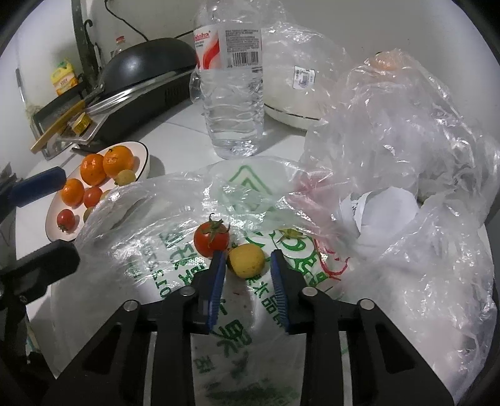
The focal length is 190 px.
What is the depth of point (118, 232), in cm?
14.7
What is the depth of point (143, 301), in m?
0.12
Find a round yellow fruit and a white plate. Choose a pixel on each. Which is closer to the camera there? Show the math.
Round yellow fruit: at (247, 259), depth ≈ 12.0 cm
White plate: at (141, 154), depth ≈ 21.0 cm
Depths: 12.0 < 21.0
Closer to the camera: round yellow fruit
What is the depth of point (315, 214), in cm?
11.0
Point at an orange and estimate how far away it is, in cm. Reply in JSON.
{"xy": [118, 158], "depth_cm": 19.3}
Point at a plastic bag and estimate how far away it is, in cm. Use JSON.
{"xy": [394, 129], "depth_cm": 8.5}
